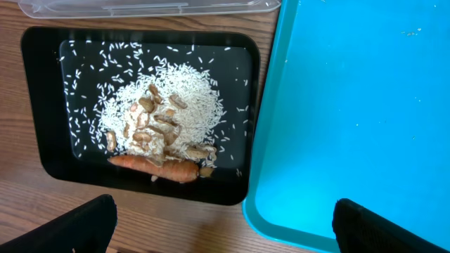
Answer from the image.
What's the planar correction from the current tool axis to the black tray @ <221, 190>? 0.2in to the left, then 5.0in down
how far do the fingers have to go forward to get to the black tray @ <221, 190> 6.1in
